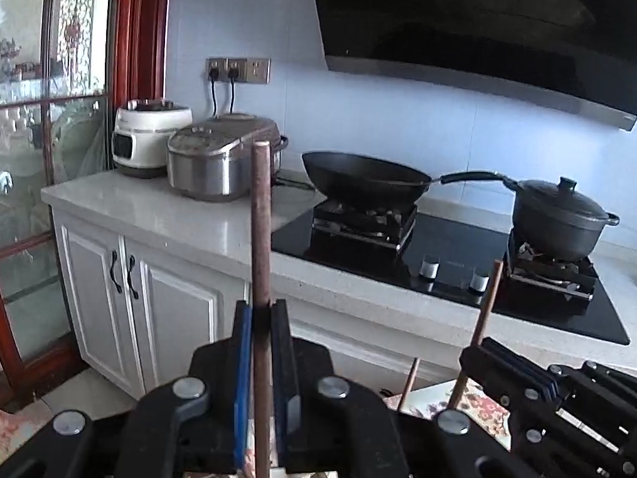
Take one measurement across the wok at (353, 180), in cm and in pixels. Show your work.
Physical size: about 25.9 cm
Opposite edges: (306, 171), (422, 195)
Size in the image = sqrt((422 - 306)^2 + (195 - 171)^2) = 118 px
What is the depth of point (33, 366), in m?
1.28
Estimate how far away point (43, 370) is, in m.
1.31
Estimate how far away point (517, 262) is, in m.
0.67
